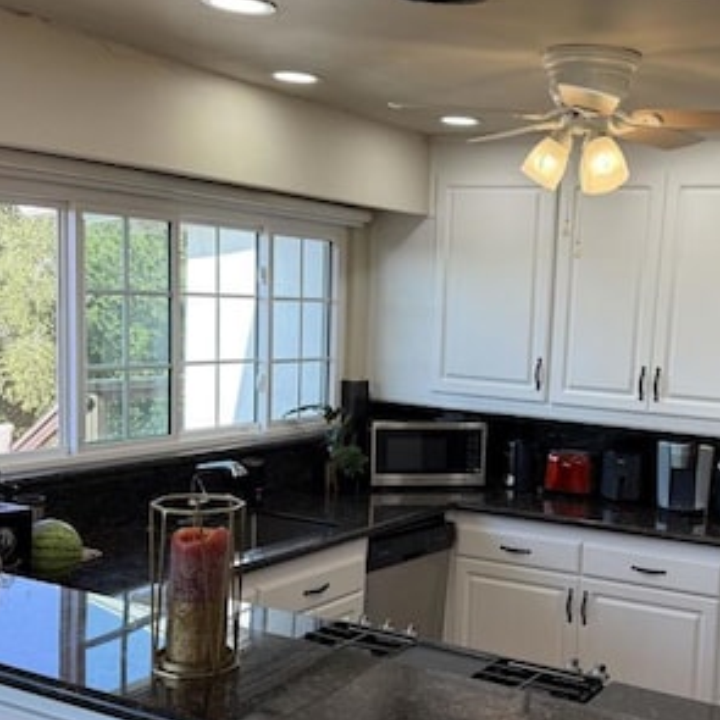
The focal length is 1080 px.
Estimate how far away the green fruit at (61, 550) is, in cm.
272.1
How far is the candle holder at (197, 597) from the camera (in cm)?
178.7
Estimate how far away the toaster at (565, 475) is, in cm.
434.4
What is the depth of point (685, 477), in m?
4.090
